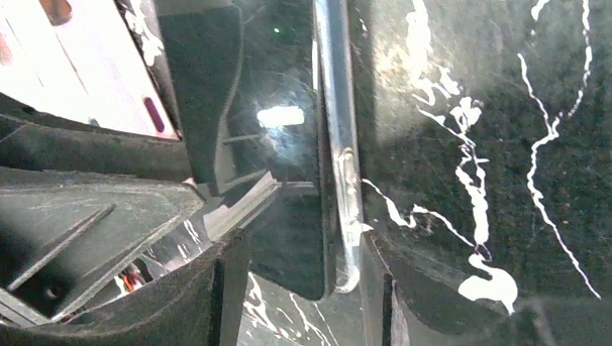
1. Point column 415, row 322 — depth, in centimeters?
Roughly 6.7 cm.
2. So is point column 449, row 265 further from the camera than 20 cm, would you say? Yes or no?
No.
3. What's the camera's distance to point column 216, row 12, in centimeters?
Roughly 14.9 cm.
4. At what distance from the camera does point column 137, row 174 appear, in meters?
Roughly 0.209 m.
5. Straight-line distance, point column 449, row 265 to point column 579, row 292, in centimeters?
Roughly 4.0 cm.
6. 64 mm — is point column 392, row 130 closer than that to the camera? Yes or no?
No.
